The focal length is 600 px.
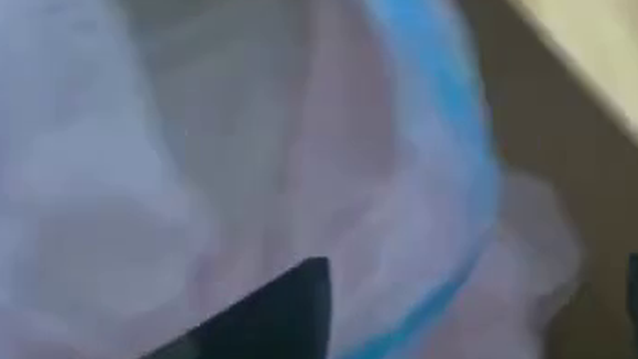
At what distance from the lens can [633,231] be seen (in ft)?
1.06

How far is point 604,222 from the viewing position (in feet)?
1.08

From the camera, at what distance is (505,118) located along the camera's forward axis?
366mm

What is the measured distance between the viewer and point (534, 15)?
15.32 inches

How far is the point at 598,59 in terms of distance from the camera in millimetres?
366

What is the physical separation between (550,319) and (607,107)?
0.465 ft

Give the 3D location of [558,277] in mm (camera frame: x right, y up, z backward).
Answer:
(138, -57, -324)

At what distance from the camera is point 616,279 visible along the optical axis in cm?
31.8

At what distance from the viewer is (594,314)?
1.035 ft

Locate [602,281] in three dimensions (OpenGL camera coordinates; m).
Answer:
(0.163, -0.059, -0.320)

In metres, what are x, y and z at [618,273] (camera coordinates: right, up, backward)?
(0.173, -0.055, -0.319)

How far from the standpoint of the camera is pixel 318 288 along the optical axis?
0.10 meters

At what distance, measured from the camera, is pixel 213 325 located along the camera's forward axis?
0.272 feet
